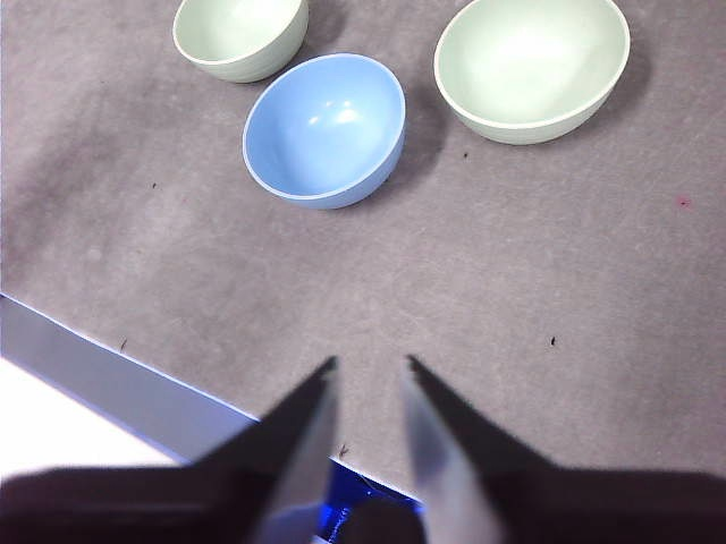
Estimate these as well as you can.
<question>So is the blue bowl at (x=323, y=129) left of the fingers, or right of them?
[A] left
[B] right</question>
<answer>A</answer>
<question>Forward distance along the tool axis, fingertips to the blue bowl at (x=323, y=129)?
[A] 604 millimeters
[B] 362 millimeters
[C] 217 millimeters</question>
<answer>B</answer>
